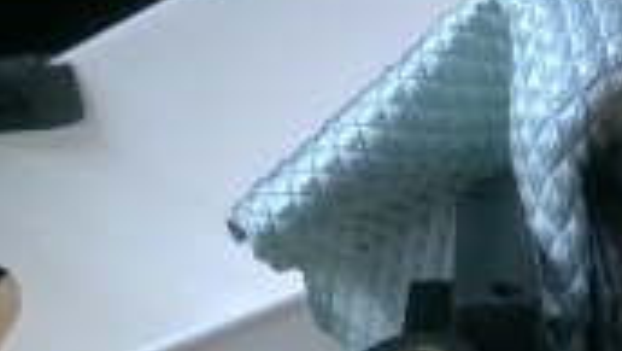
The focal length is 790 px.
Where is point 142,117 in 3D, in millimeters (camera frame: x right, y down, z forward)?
(-62, -22, 323)

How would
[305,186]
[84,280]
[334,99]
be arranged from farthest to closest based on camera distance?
[84,280] > [334,99] > [305,186]

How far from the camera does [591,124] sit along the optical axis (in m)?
0.088

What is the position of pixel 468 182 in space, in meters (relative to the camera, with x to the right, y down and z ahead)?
(0.021, 0.001, 0.104)

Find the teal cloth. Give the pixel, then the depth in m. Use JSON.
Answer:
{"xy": [555, 66], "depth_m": 0.089}

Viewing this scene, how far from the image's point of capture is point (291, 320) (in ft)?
0.453

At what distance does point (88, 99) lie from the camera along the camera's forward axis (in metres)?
0.324

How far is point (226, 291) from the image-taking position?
0.340 meters

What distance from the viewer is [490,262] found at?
8.0 centimetres

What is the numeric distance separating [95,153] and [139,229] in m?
0.034

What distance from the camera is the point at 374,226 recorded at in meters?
0.109

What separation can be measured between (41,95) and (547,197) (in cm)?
26.0

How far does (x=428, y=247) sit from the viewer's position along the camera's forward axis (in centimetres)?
10.8

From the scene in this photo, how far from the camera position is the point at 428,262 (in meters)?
0.108

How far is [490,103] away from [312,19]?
0.202 m

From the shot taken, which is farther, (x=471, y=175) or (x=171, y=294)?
(x=171, y=294)

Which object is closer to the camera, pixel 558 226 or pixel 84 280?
pixel 558 226

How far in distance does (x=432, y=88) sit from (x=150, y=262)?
25.7 centimetres
